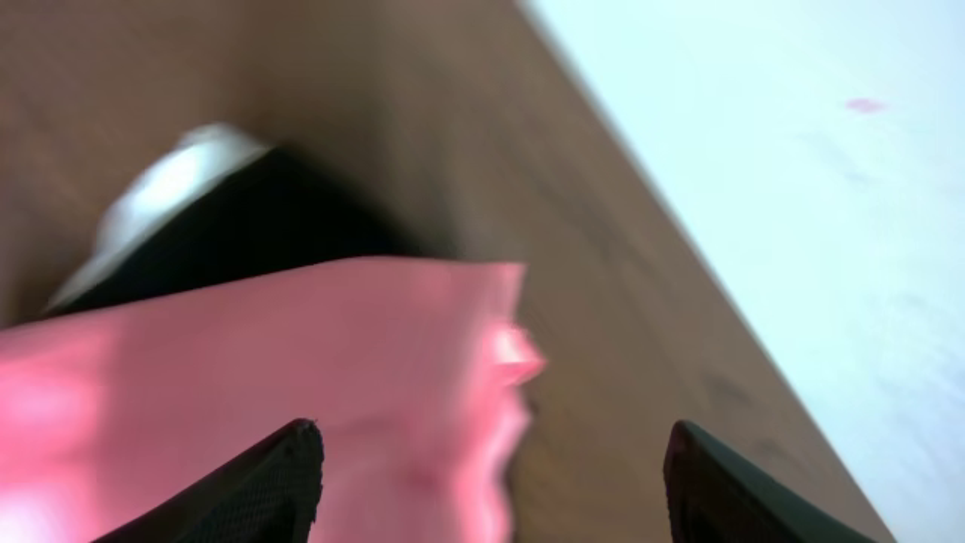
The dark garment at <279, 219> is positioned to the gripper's left.
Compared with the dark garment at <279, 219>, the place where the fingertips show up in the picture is lower.
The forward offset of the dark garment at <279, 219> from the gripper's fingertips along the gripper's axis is 141 millimetres.
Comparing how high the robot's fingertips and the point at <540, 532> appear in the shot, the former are higher.
